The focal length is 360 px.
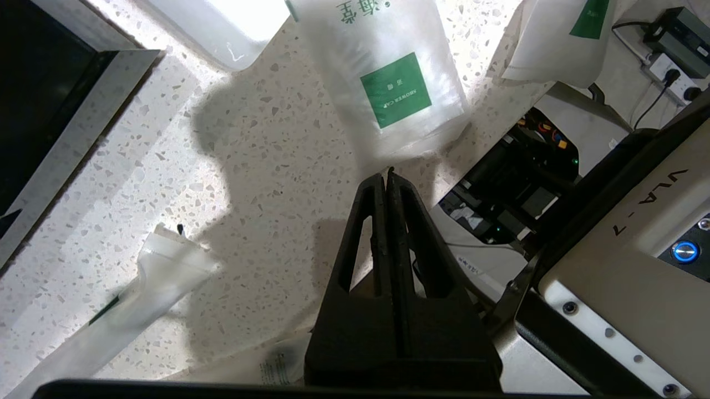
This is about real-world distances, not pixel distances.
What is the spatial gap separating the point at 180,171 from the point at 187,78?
0.164 feet

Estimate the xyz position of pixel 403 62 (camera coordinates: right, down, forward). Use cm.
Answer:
(2.2, -6.8, 17.4)

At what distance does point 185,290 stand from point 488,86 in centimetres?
21.3

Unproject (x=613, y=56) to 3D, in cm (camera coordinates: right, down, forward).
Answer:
(79.3, -45.3, 110.7)

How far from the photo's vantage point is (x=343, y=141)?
0.662 feet

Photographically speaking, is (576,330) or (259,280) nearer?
(259,280)

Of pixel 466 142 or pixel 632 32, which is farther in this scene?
pixel 632 32

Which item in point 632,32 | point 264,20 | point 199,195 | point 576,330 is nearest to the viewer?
point 264,20

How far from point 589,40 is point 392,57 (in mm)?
98

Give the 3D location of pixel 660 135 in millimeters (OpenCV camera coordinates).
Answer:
(256, -57, 302)

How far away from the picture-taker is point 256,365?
0.763 feet

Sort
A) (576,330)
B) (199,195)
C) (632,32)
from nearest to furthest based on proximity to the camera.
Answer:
(199,195) < (576,330) < (632,32)

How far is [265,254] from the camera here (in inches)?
8.76

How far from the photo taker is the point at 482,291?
102.5 centimetres

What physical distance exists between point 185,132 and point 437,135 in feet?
0.447

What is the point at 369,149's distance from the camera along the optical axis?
0.204 meters

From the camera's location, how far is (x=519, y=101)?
0.667 ft

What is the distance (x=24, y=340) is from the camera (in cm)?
22.7

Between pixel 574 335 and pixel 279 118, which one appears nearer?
pixel 279 118

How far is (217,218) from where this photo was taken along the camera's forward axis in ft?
0.691

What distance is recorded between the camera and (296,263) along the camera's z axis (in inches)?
8.94

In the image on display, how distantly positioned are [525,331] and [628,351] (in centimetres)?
7.6

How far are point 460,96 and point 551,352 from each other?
227 mm
